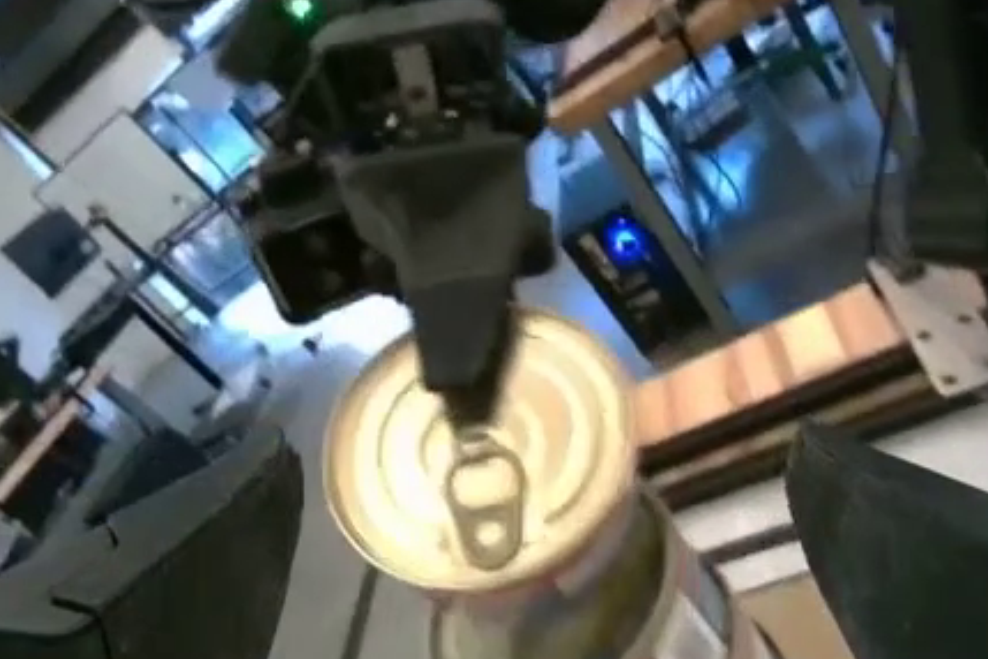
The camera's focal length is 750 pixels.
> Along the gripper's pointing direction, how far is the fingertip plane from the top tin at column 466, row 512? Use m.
Approx. 0.060 m.
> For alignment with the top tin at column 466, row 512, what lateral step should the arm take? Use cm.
Left 1.3 cm.
